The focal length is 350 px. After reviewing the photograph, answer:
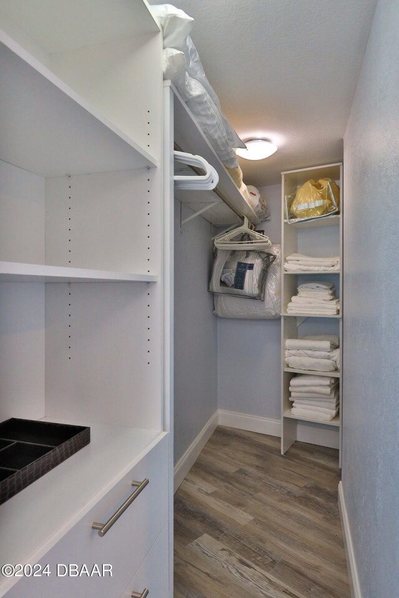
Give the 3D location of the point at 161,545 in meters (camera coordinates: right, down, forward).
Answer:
(-0.12, 0.77, 1.11)

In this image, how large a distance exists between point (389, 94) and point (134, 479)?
1241mm

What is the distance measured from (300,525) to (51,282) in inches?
72.9

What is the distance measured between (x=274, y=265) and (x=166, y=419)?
2.10 metres

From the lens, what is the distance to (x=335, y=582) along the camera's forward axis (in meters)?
1.57

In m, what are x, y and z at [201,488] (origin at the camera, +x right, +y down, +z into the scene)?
(0.01, 1.23, 2.29)

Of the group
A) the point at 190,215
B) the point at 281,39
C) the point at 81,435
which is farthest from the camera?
the point at 190,215

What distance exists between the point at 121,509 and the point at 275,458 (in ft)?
6.97

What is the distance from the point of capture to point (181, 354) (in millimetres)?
2439

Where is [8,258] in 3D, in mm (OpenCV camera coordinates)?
(-585, -125, 1082)

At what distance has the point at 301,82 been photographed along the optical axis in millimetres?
1638

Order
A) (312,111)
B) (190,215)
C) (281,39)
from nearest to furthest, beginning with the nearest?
(281,39) < (312,111) < (190,215)

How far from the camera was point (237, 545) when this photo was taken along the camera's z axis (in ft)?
5.88

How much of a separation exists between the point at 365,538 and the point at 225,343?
2.14 meters

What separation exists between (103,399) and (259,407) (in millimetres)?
2301

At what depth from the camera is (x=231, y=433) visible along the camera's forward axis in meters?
3.14

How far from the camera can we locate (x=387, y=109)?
985mm

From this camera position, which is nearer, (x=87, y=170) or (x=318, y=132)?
(x=87, y=170)

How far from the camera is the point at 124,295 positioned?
116 centimetres

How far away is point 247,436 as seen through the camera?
310 cm

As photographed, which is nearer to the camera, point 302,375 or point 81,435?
point 81,435

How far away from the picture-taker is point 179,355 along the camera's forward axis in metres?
2.39
